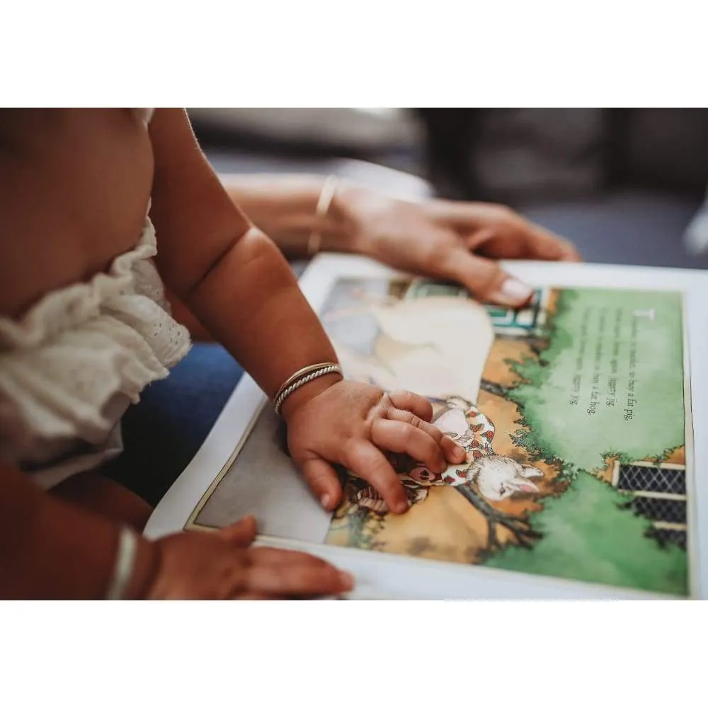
Question: If I drew a straight line from the thin gold bracelet seen at (x=321, y=214) to the spot at pixel (x=391, y=124), how long would it be (m)? A rough figure will do.
Answer: 0.22

Question: Tell which is farther away: the spot at pixel (x=391, y=124) or the thin gold bracelet seen at (x=321, y=214).
Answer: spot at pixel (x=391, y=124)

Question: Range to the spot at pixel (x=583, y=207) (m)? A rough figure will do.
Answer: 0.85

Question: distance camera the spot at pixel (x=463, y=458)
(Unit: m) A rough figure will do.
Answer: 0.57

Question: Quick one: depth of the spot at pixel (x=513, y=444) (m)? A rough figure will do.
Answer: 0.57

Question: How far apart are the spot at pixel (x=463, y=458) and the spot at pixel (x=513, y=444) in real space, point to point (m)? A rough figure will do.
Answer: 0.03

